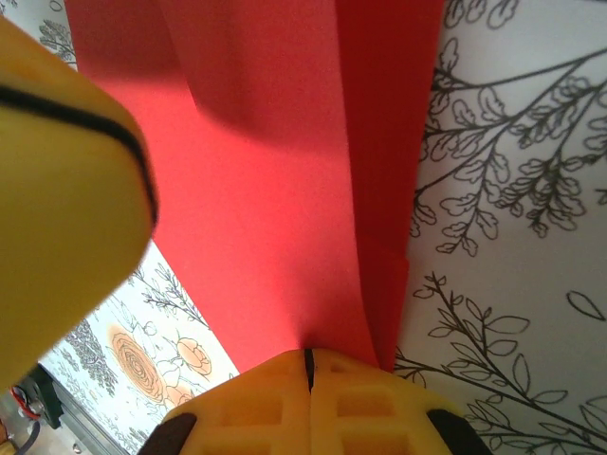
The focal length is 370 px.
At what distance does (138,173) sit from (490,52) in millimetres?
46

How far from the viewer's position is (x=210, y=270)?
102mm

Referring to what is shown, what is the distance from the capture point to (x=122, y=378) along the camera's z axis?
0.626 ft

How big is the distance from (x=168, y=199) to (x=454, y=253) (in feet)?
0.243

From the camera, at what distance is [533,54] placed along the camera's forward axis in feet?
0.151

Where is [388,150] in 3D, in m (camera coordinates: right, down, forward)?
(0.013, -0.012, 0.059)

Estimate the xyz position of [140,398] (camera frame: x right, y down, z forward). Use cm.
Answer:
(-8.4, 8.7, 18.7)

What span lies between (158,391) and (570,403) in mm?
161

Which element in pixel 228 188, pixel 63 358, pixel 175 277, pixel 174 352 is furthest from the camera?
pixel 63 358

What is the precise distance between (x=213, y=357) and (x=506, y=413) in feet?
0.292

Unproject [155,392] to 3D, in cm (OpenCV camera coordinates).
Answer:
(-7.0, 7.7, 17.1)

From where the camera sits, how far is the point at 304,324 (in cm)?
8.7

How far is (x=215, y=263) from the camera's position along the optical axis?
9.9 centimetres

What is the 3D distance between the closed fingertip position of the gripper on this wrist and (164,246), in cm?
5.6

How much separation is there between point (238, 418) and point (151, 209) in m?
0.047

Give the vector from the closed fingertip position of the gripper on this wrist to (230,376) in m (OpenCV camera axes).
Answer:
(-0.026, 0.014, 0.029)

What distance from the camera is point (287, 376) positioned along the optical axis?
0.075 m

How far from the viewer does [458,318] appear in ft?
0.217

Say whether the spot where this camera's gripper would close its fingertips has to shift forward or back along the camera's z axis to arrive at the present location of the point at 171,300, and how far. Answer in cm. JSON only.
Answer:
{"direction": "forward", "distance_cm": 3.3}

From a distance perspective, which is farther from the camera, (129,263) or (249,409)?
(249,409)

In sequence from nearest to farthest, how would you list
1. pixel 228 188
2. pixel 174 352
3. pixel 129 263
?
1. pixel 129 263
2. pixel 228 188
3. pixel 174 352

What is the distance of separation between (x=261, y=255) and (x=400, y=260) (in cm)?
3.3

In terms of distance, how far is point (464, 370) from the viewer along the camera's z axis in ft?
0.228

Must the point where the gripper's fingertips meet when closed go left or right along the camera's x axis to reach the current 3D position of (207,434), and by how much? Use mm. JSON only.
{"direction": "left", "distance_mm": 17}

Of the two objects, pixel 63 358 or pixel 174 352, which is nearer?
pixel 174 352

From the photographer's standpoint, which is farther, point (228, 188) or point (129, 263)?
point (228, 188)

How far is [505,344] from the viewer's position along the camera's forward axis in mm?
63
